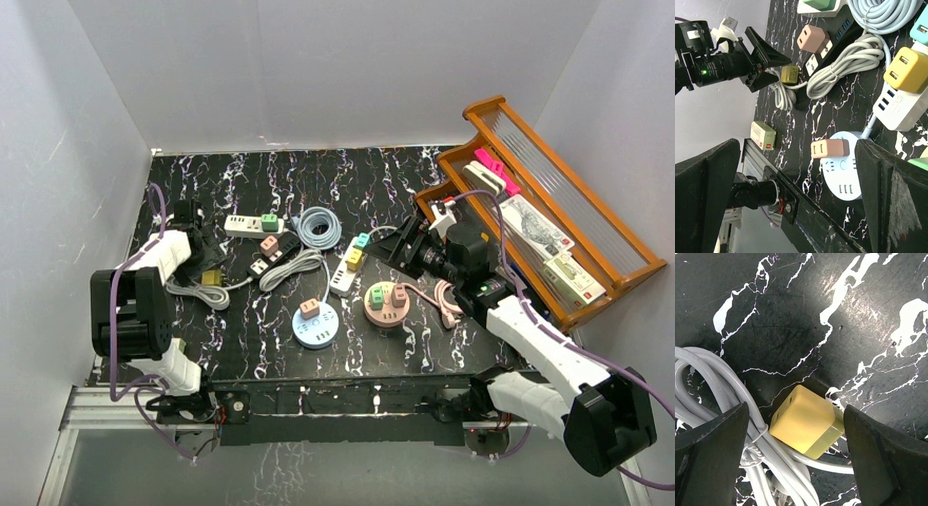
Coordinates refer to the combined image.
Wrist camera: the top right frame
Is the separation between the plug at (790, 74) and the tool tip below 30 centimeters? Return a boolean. false
